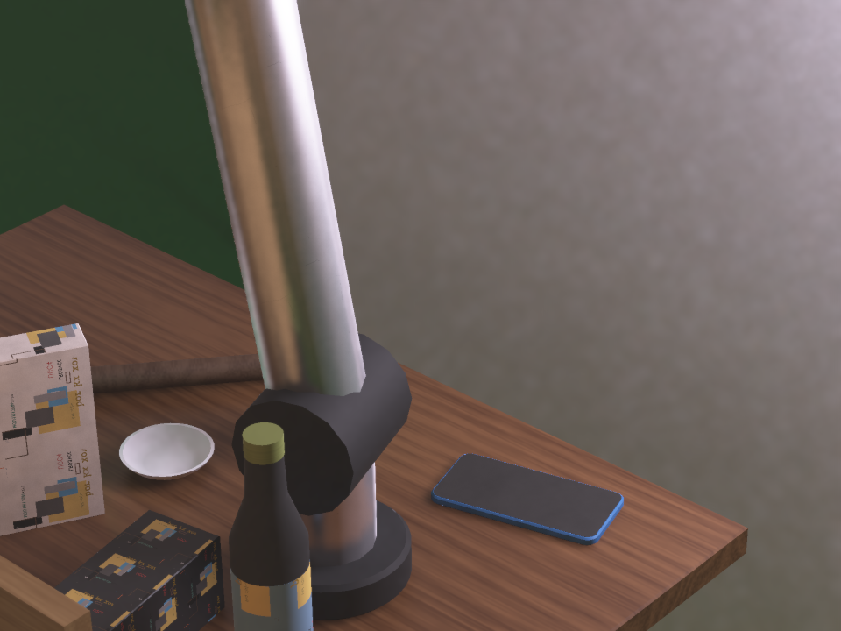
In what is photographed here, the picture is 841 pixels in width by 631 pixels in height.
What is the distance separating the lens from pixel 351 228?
2.69 meters

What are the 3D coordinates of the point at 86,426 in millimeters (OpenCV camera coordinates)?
(-280, 93, 1970)

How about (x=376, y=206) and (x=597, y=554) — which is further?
(x=376, y=206)

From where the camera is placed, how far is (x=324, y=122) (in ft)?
8.69

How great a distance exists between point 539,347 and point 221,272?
3.803 feet

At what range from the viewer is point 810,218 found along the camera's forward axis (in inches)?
87.57

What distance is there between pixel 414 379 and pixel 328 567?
0.34 metres

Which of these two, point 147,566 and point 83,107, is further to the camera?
point 83,107

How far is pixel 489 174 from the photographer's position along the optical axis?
250.1 centimetres

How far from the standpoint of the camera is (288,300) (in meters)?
1.78

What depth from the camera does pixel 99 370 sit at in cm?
217.2

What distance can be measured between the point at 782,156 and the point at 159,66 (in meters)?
2.23

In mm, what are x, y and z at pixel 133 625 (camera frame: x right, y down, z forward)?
(-219, 236, 1795)

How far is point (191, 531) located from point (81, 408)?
0.529 ft

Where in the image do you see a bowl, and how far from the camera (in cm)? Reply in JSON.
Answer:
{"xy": [166, 450], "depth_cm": 209.5}

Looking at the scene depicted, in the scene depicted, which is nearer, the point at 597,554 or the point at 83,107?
the point at 597,554

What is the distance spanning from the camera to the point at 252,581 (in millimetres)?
1744

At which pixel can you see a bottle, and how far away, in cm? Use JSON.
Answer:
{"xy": [269, 542], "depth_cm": 173.0}

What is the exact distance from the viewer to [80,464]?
198.6cm
